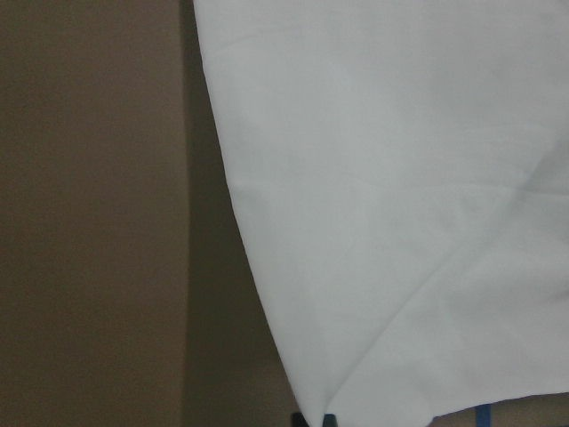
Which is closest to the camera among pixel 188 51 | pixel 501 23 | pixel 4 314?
pixel 4 314

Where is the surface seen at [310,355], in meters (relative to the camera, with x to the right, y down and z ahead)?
(0.012, 0.066, 0.195)

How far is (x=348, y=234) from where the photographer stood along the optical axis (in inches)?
8.96

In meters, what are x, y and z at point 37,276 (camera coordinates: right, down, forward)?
(-0.118, 0.029, 0.197)

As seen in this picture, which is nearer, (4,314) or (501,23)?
(4,314)

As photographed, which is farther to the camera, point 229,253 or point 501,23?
point 501,23

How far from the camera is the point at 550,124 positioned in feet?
0.883

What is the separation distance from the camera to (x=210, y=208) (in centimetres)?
21.9

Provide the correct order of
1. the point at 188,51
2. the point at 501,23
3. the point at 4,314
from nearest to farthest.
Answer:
the point at 4,314, the point at 188,51, the point at 501,23

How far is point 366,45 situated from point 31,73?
0.186m

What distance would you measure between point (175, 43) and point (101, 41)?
3.8 cm

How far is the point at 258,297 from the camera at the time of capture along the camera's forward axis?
0.720 ft

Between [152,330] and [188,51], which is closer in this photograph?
[152,330]

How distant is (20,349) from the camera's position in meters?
0.191

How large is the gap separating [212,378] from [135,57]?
172mm

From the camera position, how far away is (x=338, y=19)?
0.250 m

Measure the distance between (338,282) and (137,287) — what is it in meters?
0.102

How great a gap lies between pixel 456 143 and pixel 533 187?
58mm

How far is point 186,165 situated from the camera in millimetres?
219

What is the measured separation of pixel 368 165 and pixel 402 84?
0.058 m

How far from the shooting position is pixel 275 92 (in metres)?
0.235

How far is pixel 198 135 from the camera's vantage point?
223 millimetres

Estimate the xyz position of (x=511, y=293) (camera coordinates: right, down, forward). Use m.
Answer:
(0.134, 0.046, 0.245)
